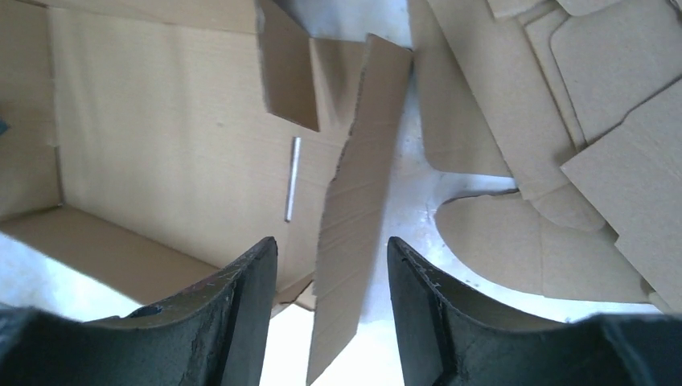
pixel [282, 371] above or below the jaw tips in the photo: below
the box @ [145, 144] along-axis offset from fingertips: 5.3 inches
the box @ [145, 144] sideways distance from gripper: left by 6.1 inches
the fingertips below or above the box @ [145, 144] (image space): below
